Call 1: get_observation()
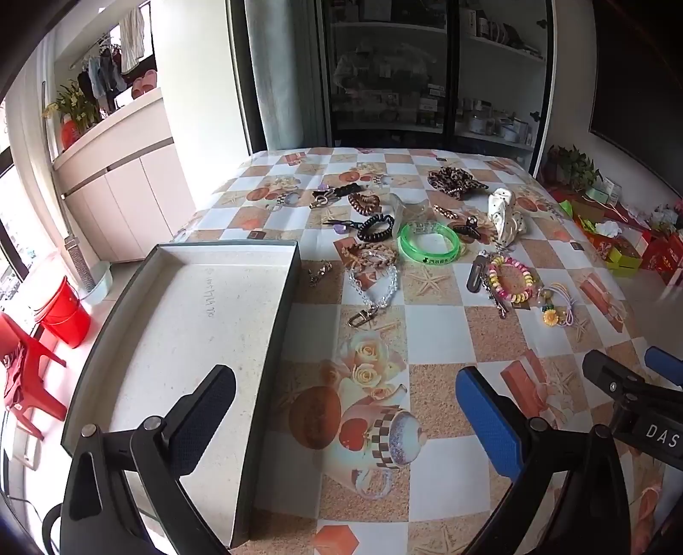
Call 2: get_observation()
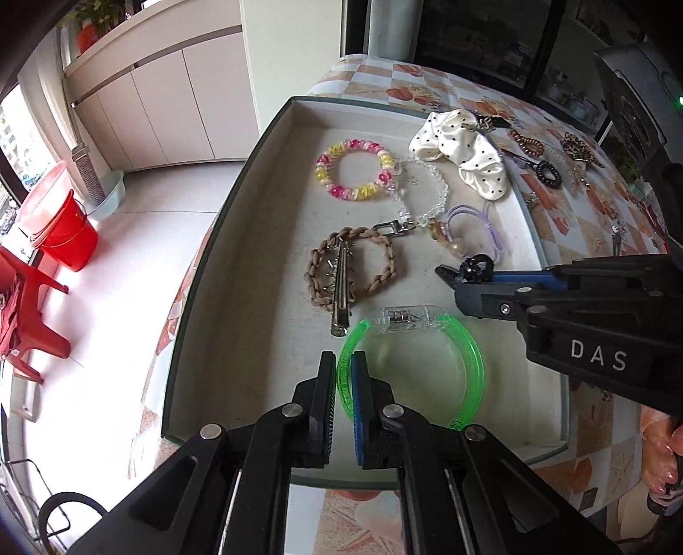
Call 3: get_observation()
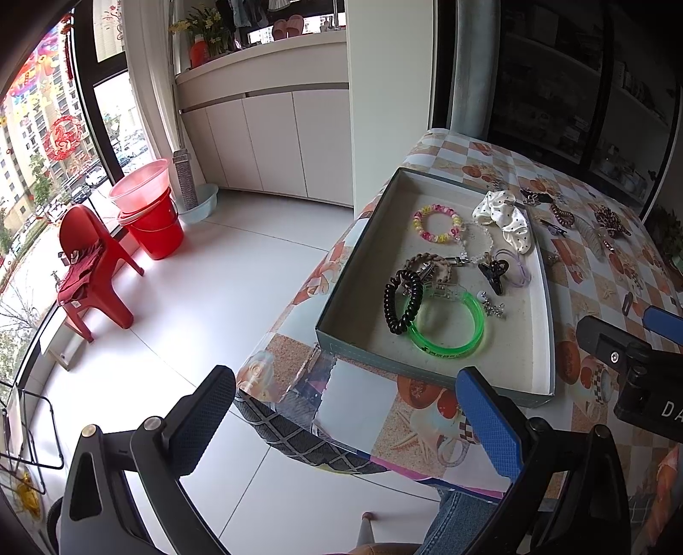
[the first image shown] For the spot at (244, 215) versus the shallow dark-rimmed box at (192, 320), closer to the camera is the shallow dark-rimmed box at (192, 320).
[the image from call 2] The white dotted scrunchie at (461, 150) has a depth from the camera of 17 centimeters.
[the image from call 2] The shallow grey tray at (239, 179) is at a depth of 15 centimeters.
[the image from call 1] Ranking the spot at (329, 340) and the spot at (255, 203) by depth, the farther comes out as the spot at (255, 203).
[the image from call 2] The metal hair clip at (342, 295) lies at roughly 14 centimeters from the camera.
